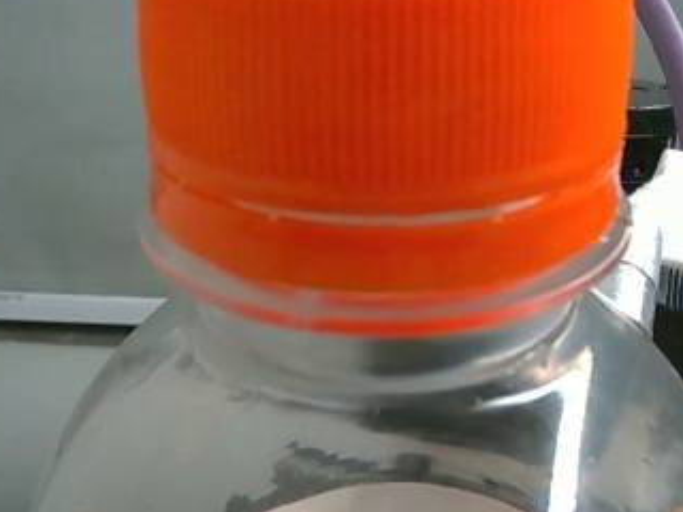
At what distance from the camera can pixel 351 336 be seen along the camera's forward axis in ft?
0.210

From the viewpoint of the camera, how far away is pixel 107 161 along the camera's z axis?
78.0 cm

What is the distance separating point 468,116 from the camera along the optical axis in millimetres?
58

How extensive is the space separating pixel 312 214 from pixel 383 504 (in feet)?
0.073

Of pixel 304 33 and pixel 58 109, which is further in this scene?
pixel 58 109

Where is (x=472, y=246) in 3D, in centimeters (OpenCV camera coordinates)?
(1.0, -0.1, 6.2)

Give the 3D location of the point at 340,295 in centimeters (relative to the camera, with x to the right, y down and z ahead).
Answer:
(0.0, 0.3, 6.3)

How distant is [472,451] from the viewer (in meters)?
0.064

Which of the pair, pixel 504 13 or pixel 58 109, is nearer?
pixel 504 13

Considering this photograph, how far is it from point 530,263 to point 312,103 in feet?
0.068

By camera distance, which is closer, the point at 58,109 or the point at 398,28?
the point at 398,28

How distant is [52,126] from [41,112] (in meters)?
0.016

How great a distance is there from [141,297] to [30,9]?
28.3cm

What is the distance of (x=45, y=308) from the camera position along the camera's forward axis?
82.6 centimetres

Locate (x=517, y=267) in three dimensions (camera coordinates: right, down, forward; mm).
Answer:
(13, 1, 63)

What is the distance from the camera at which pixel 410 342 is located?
2.57 inches

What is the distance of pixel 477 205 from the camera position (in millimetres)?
60

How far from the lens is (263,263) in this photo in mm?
64

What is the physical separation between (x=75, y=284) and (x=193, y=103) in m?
0.802

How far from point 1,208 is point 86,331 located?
151mm

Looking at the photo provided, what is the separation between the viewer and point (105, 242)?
810 millimetres
